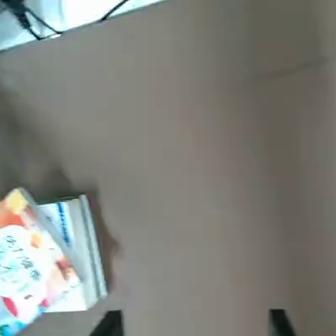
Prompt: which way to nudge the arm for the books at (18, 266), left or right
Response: left

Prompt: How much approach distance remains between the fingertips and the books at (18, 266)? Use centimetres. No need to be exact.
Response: ~32cm

